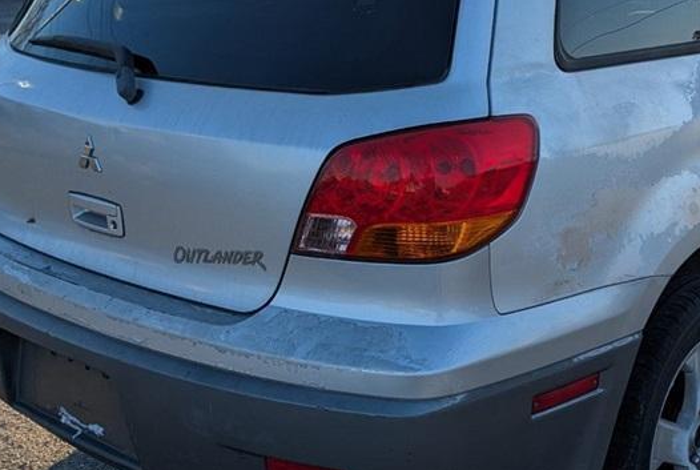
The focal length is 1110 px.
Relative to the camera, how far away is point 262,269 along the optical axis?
2.20 m

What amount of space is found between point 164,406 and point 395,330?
0.52 m

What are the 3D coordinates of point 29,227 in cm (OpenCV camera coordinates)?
(-75, -2, 270)

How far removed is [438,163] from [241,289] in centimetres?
48

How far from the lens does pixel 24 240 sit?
8.91ft

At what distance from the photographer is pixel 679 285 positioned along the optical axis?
255 centimetres

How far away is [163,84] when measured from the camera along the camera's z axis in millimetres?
2384

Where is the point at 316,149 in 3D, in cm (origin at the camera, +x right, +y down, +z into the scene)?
(-6, -16, 210)

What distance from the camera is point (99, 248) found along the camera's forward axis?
8.21ft

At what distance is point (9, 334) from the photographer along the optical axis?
265 cm

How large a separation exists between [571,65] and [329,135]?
55 cm

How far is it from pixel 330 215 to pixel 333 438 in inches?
16.3

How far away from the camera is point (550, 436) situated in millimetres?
2198

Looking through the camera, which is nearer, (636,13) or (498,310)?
(498,310)

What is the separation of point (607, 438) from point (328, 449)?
0.63 meters

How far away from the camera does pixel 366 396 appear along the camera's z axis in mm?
2043

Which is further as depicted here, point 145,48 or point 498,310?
point 145,48

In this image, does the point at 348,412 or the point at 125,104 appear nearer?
the point at 348,412

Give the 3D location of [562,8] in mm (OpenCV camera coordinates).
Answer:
(445, -476, 2280)

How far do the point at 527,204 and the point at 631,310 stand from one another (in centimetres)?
38

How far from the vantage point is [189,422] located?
2233 millimetres
